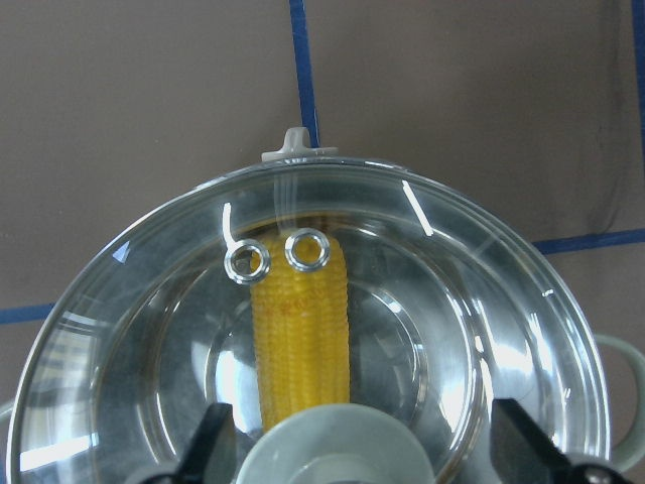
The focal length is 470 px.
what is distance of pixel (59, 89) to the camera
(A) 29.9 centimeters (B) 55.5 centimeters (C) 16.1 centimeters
(A)
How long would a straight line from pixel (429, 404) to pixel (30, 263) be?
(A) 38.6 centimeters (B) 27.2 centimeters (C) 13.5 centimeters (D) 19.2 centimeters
(B)
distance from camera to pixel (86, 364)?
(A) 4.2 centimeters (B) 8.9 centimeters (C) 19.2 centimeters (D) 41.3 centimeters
(C)
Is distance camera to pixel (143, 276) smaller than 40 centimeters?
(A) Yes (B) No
(A)
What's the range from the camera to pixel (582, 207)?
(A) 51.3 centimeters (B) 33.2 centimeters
(B)
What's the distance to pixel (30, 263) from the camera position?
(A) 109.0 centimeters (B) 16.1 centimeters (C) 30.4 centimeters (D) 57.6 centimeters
(C)
